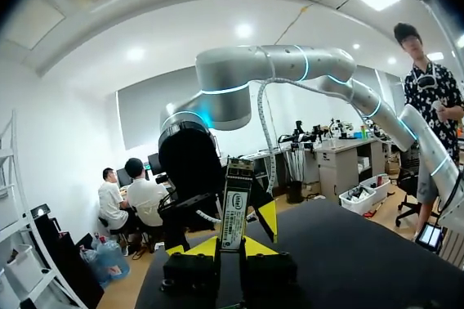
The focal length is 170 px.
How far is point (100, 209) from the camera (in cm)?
175.1
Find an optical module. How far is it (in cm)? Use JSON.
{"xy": [233, 207], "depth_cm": 10.6}
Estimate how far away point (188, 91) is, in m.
2.681
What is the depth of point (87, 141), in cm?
201.5
